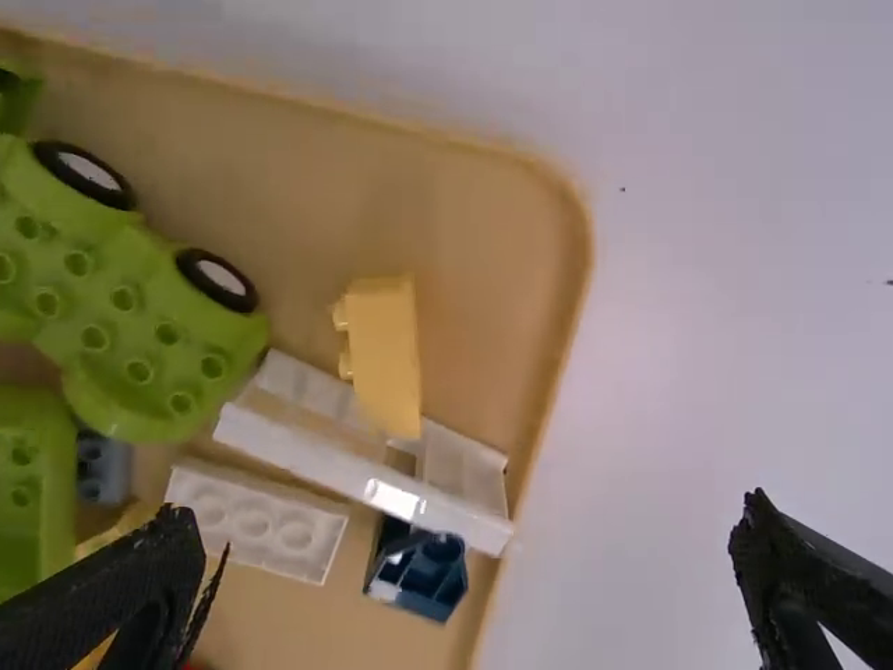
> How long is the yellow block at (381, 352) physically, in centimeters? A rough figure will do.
5 cm
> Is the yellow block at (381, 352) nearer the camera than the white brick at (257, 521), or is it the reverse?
The yellow block
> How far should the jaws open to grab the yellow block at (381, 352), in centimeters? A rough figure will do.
3 cm
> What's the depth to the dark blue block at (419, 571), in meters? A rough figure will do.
0.19 m
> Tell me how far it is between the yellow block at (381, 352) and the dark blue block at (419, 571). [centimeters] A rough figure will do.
8 cm
